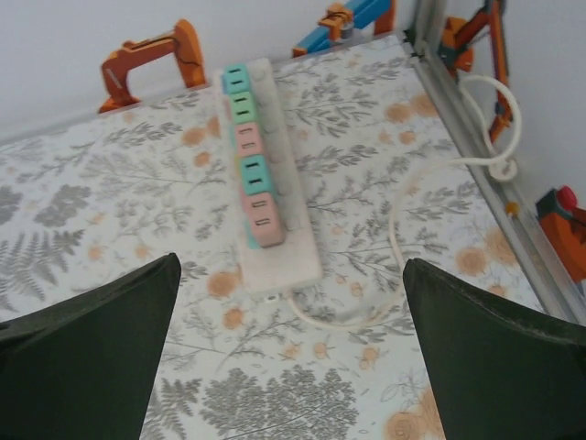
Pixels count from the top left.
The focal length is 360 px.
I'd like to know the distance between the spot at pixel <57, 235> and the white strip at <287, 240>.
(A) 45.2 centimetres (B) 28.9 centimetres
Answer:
B
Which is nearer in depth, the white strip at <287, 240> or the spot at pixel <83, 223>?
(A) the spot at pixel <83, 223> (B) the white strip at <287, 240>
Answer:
B
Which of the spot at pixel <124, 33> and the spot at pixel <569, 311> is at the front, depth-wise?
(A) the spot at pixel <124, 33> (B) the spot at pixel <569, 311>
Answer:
B
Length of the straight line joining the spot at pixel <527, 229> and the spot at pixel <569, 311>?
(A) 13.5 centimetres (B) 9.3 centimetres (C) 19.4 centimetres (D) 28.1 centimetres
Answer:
B
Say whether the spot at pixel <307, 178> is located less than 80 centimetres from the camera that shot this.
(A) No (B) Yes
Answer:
B
